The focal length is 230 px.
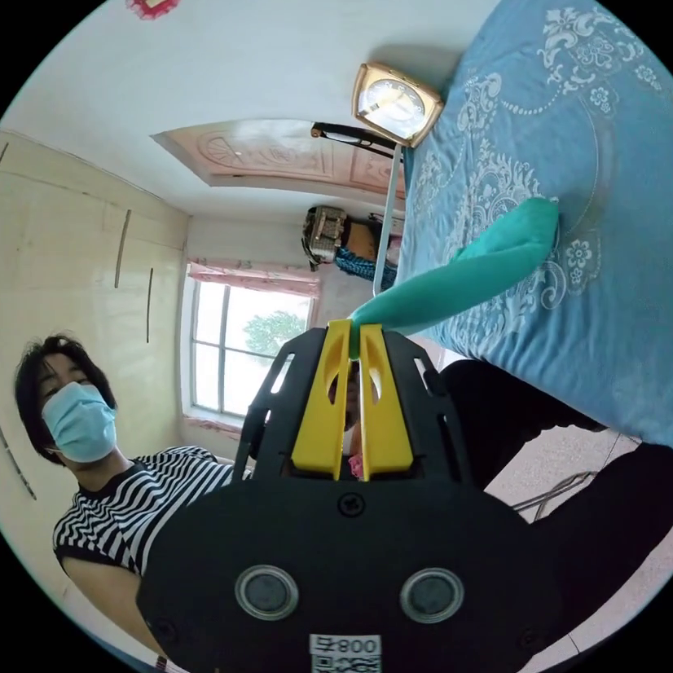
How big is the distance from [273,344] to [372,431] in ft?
11.53

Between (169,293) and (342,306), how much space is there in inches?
103.64

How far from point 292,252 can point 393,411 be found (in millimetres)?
3079

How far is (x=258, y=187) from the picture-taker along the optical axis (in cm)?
191.0

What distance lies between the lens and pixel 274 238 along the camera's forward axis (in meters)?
2.82

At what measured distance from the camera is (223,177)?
188.4 centimetres

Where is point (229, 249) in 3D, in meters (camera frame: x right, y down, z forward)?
(-1.513, -1.188, 2.865)

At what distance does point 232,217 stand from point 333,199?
1.64 metres

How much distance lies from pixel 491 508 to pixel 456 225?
67.7 centimetres

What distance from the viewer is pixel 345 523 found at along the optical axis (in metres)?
0.04

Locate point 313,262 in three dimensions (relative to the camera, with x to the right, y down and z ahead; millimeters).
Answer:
(-285, -877, 2638)

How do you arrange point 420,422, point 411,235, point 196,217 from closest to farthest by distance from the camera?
point 420,422, point 411,235, point 196,217

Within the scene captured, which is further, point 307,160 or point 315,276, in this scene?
point 315,276

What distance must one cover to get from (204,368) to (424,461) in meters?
4.22

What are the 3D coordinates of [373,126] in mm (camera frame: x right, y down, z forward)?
(169, -1067, 851)

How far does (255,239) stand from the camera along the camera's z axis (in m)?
2.83

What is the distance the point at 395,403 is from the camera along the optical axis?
7.5 cm

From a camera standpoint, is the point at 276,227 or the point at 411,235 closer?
the point at 411,235

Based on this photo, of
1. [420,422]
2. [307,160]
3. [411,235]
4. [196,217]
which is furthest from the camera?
[196,217]

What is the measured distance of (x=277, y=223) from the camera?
278.3 centimetres

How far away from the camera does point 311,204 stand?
2.15 metres

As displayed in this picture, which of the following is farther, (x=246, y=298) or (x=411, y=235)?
(x=246, y=298)

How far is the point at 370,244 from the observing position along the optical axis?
2319 millimetres
